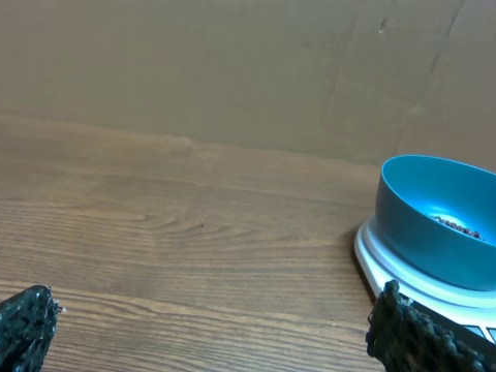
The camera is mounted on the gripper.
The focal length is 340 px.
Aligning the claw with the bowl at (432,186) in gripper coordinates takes 10.0 inches to the right and 4.0 inches down.
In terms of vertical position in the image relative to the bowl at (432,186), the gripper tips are further down.
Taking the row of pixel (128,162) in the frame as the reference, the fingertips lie below it.
